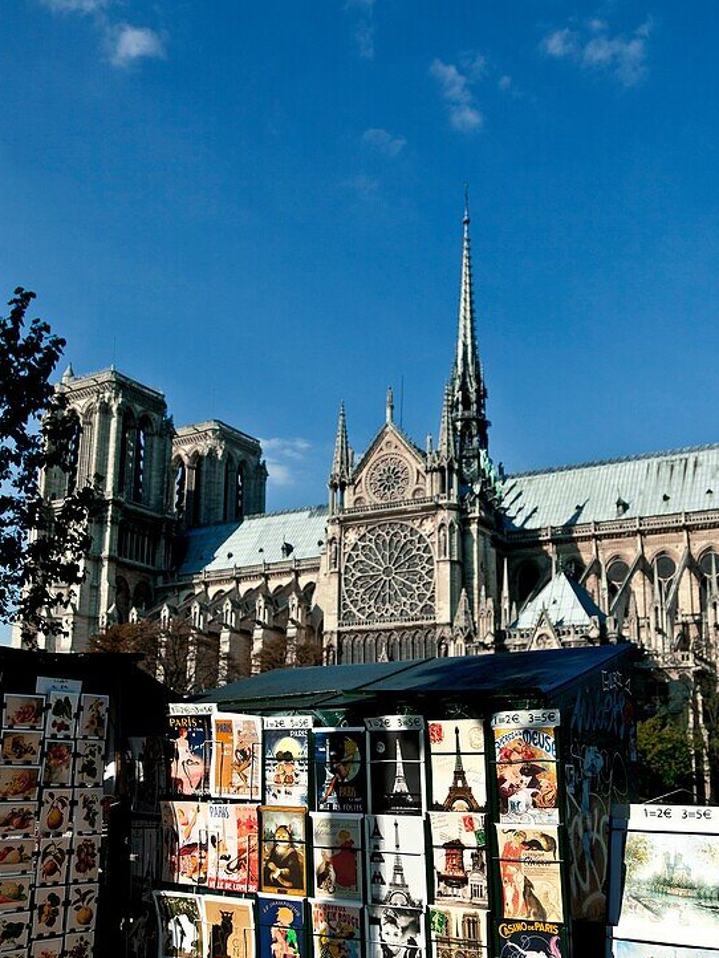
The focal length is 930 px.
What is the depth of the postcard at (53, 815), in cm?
712.5
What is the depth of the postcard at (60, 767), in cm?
714.1
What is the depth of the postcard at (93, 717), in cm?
737.9
